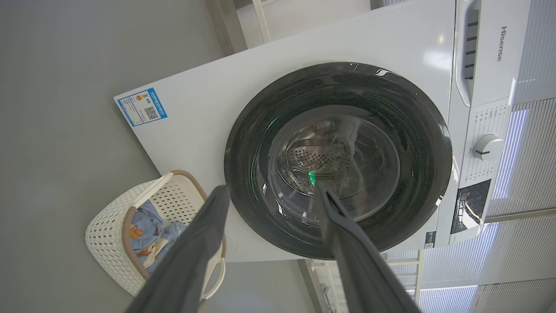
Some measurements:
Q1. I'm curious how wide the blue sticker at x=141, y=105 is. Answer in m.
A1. 0.065

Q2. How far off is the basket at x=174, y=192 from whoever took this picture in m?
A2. 0.519

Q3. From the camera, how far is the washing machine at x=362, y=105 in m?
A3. 0.397

